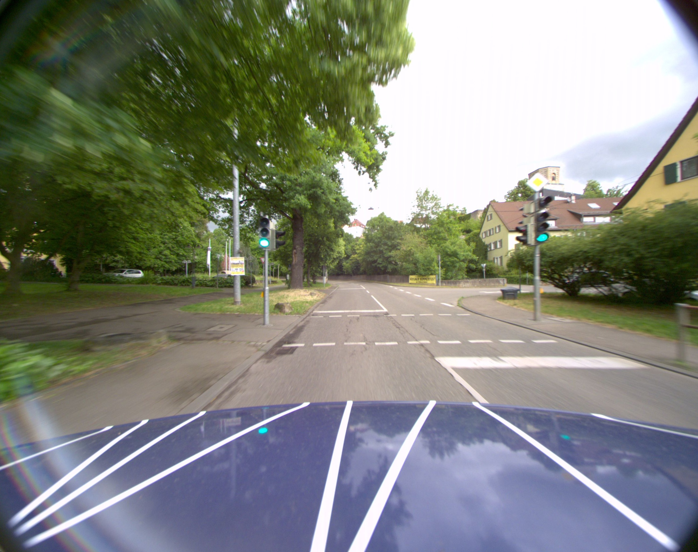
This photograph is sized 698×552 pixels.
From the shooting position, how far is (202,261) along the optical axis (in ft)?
179

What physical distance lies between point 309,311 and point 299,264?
23.4 feet

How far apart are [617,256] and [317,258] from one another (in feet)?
79.6

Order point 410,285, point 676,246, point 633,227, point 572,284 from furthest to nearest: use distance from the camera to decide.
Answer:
point 410,285
point 572,284
point 633,227
point 676,246

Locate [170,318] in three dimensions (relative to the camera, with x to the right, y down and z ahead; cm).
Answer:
(-662, 145, 904)

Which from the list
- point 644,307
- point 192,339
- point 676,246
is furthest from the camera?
point 644,307

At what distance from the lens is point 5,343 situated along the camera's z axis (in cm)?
567

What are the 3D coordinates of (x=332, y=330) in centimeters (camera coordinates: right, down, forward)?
(-56, 162, 763)

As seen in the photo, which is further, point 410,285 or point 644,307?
point 410,285

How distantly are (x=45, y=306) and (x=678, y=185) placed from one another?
35.4 meters

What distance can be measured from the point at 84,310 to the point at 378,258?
36.4 meters

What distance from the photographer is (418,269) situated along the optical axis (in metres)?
32.5

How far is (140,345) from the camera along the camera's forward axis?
4961 mm

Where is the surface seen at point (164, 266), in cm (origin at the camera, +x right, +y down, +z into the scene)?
(-3244, -209, 4282)

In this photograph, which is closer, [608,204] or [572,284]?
[572,284]

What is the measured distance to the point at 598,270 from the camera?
10.5m

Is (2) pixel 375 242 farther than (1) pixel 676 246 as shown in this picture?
Yes

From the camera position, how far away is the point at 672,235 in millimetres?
7108

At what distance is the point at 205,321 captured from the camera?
8.52 meters

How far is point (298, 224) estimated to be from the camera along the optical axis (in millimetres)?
17879

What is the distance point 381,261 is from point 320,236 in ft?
57.4

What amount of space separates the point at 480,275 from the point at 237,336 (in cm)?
4305

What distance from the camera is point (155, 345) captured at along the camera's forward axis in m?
5.23
